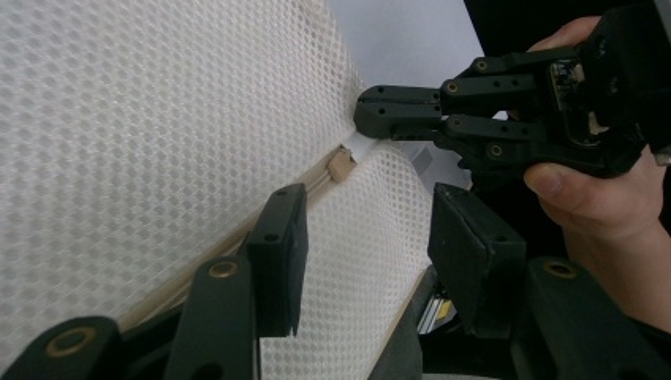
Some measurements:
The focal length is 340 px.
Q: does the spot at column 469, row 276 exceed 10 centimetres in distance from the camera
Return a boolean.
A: false
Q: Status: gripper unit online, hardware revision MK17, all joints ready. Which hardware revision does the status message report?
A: The status message reports hardware revision MK17.
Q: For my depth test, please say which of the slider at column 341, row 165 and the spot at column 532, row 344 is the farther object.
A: the slider at column 341, row 165
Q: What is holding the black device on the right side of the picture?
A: A person's bare hand is holding it.
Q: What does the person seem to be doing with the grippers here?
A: They seem to be using the grippers to work the zipper on a white mesh bag.
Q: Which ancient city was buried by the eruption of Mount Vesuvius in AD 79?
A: Pompeii was buried by that eruption, along with nearby towns such as Herculaneum.
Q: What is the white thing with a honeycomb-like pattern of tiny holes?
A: Mesh fabric
